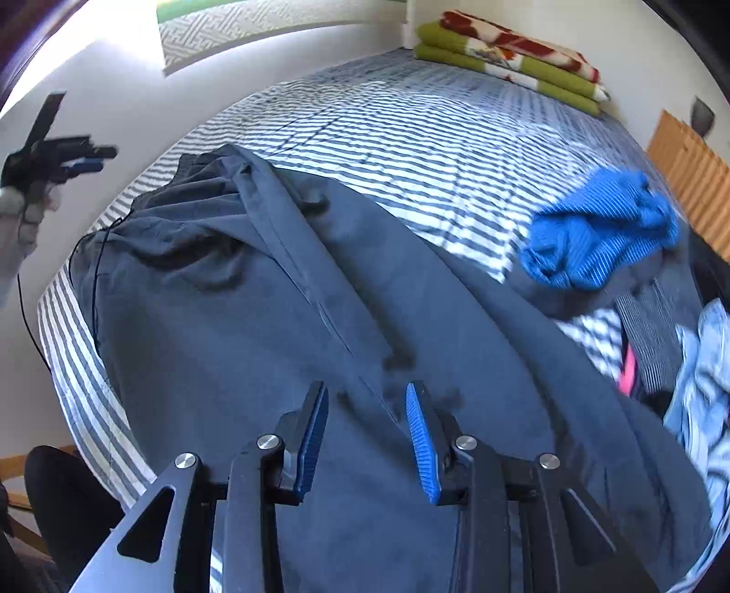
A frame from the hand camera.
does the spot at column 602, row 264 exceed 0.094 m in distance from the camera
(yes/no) yes
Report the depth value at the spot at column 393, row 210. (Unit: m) 0.298 m
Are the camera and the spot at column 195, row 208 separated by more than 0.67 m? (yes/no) no
